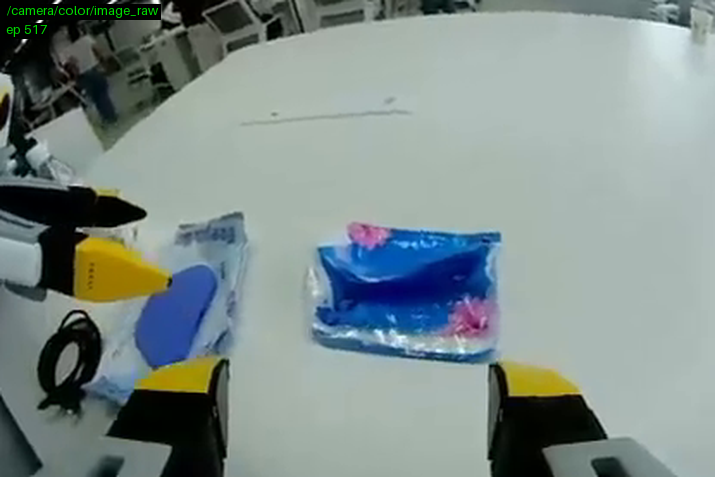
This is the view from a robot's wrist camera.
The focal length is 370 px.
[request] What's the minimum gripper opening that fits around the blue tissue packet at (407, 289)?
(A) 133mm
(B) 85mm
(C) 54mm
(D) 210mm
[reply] (A)
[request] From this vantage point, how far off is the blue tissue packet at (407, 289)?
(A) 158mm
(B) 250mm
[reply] (B)
